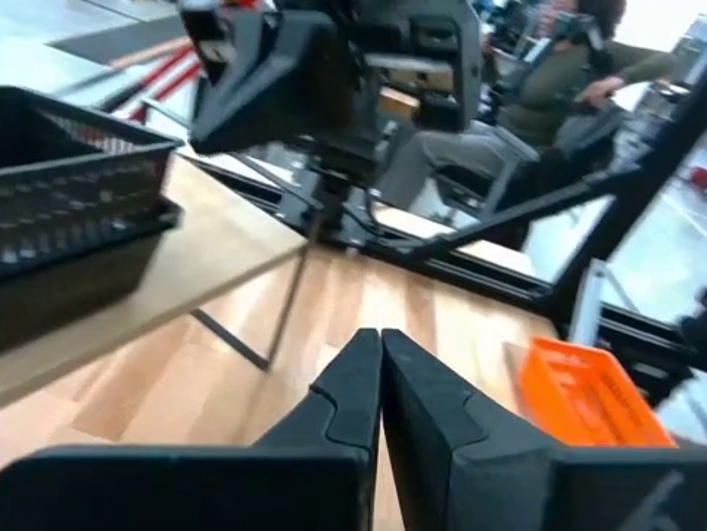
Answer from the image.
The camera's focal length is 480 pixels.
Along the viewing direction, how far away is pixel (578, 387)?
Close to 582 millimeters.

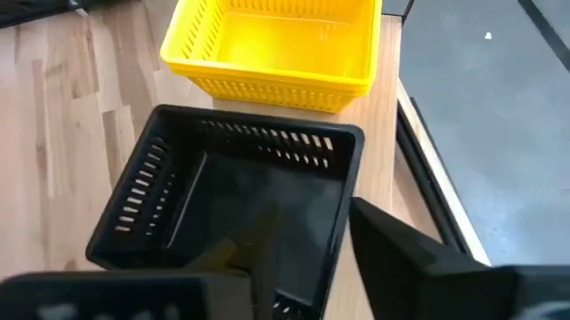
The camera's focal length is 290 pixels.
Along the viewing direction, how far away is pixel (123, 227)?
Close to 192 millimeters.

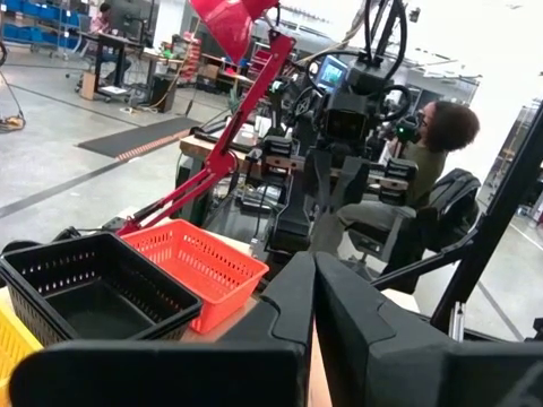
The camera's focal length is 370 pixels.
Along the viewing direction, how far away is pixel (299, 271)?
Close to 87 millimeters.

